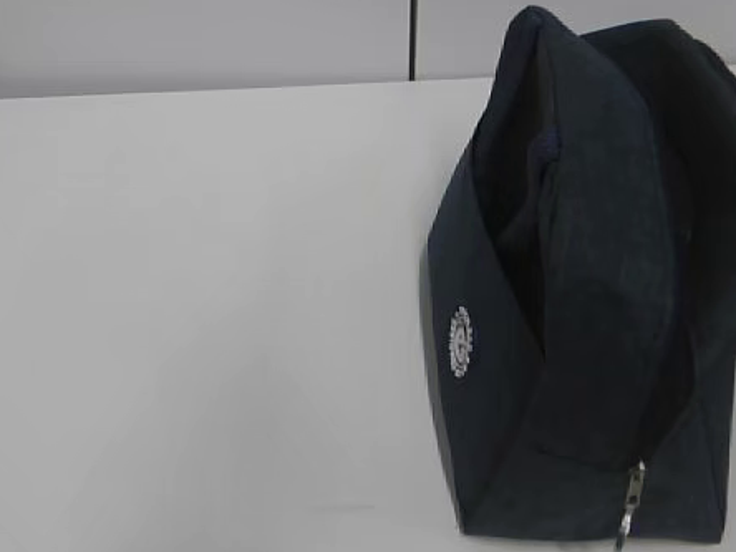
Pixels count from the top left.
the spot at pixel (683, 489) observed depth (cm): 35.4
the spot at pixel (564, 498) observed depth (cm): 35.3
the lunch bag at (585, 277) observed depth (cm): 29.3
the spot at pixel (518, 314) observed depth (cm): 33.9
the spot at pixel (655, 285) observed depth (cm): 29.2
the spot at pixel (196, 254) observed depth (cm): 51.1
